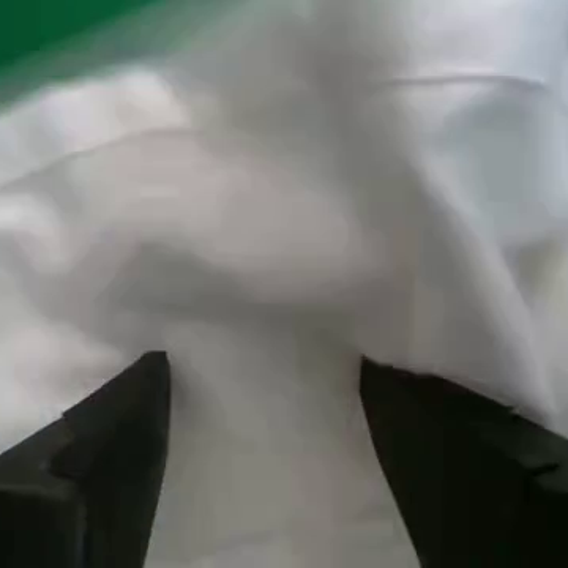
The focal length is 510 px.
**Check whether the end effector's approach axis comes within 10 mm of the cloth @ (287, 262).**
No.

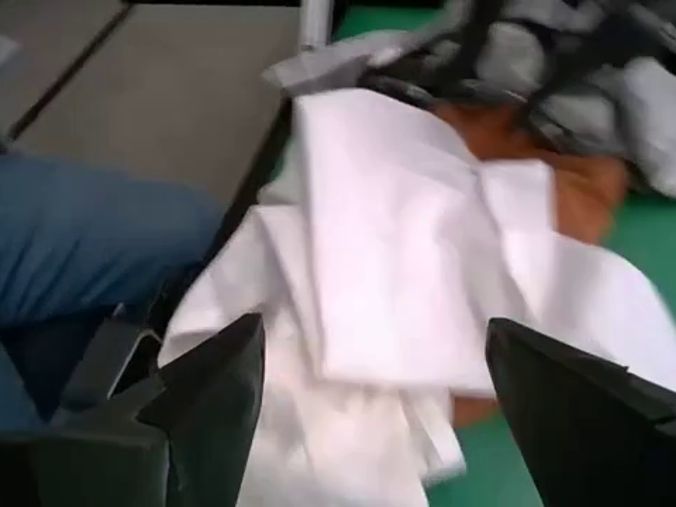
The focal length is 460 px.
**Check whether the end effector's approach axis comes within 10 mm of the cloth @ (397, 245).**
No.

